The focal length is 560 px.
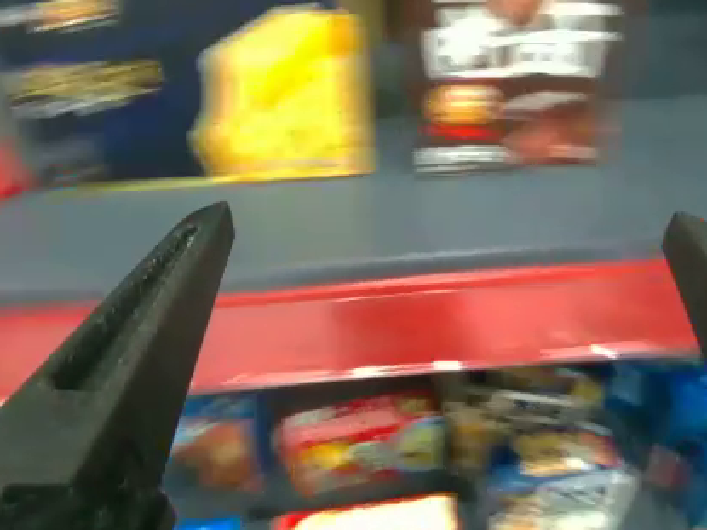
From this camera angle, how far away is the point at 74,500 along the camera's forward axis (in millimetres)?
68

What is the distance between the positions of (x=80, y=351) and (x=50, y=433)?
16 millimetres

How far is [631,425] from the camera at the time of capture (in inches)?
22.05

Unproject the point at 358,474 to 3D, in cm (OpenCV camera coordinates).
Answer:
(0.7, 21.4, 57.6)

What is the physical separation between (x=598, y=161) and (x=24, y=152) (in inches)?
11.19

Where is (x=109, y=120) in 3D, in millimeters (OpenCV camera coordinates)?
(-112, -67, 267)

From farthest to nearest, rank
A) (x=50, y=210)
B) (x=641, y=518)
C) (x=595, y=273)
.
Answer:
(x=641, y=518) → (x=50, y=210) → (x=595, y=273)

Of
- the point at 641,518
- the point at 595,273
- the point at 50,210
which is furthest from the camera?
the point at 641,518

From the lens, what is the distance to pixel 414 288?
0.22 metres

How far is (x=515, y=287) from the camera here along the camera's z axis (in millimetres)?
219

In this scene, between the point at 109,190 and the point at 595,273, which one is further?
the point at 109,190

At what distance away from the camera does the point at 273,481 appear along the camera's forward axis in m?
0.59

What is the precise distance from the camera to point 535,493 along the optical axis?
0.41m

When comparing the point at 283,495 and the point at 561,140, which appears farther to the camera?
the point at 283,495

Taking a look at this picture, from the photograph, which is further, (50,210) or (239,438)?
(239,438)

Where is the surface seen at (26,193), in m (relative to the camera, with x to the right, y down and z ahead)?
(-0.168, -0.037, 0.303)

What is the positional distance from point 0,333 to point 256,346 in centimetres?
10.5

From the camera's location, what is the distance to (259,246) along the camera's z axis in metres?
0.24

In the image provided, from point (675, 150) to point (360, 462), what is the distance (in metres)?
0.42

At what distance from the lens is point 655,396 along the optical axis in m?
0.52

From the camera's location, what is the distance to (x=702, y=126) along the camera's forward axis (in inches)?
11.44

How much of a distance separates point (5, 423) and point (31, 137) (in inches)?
9.63

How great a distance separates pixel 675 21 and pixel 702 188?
245 millimetres
